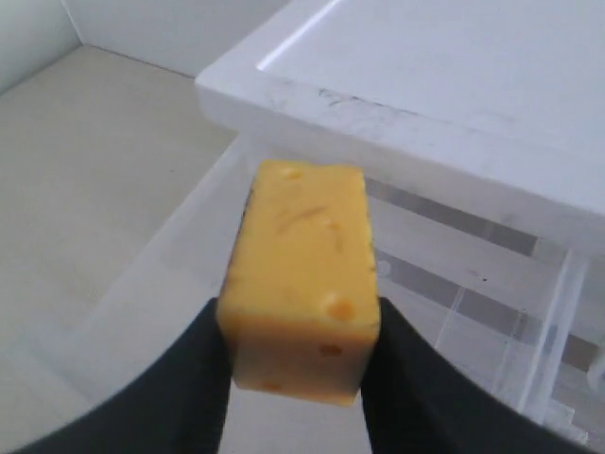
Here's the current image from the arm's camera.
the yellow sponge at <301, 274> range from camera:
9.9 cm
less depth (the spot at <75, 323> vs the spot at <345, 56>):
the spot at <345, 56>
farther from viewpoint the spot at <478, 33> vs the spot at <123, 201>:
the spot at <123, 201>
